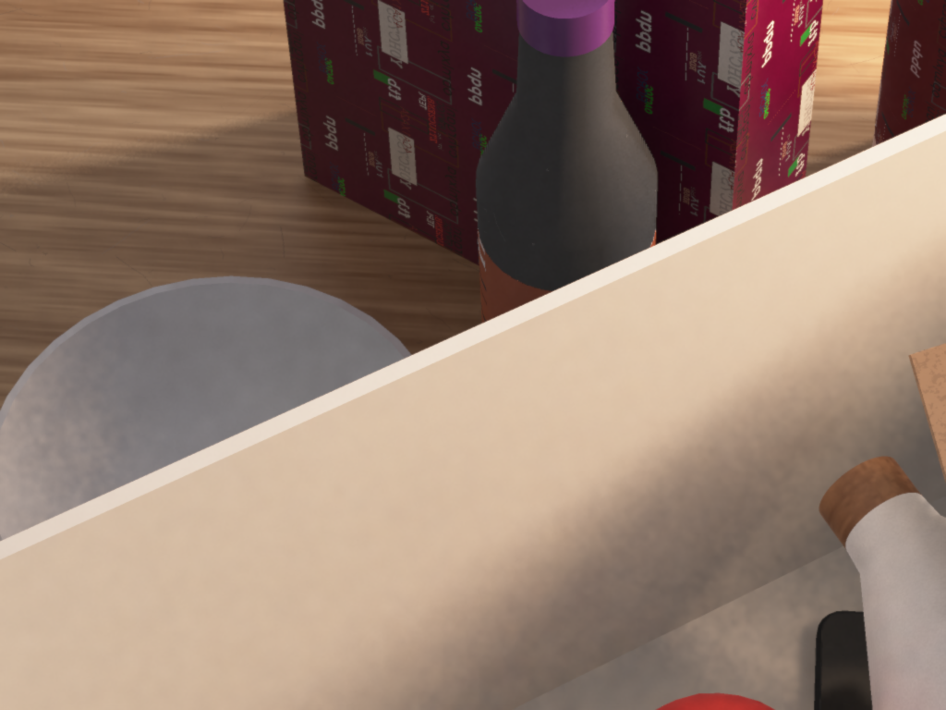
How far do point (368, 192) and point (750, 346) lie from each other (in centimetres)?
26.6

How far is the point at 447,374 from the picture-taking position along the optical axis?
0.800 metres

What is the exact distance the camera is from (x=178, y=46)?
1.161 metres

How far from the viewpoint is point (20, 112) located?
1143mm

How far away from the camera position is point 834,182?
827mm

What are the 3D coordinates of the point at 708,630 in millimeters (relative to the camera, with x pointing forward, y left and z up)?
(989, -82, -96)

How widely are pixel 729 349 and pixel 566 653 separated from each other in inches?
5.80

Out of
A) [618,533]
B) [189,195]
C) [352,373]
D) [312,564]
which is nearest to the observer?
[312,564]

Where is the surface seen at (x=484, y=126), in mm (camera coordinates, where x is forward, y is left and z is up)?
(1018, -4, 82)

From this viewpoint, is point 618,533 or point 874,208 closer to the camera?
point 874,208

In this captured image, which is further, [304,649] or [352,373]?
[352,373]

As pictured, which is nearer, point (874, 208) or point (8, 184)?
point (874, 208)

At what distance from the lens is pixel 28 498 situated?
3.281ft

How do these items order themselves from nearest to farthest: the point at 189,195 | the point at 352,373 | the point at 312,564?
the point at 312,564, the point at 352,373, the point at 189,195

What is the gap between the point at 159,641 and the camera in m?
0.828

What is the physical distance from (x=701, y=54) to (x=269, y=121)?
0.271 m

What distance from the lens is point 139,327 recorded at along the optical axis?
103.3 centimetres

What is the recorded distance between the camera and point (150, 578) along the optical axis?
2.628ft

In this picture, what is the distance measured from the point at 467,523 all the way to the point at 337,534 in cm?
5.0

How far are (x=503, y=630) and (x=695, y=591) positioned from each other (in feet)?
0.270

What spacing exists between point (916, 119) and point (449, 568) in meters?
0.264

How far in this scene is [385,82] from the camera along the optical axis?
1036mm

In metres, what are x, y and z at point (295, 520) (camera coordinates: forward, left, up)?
(0.817, 0.051, -0.048)
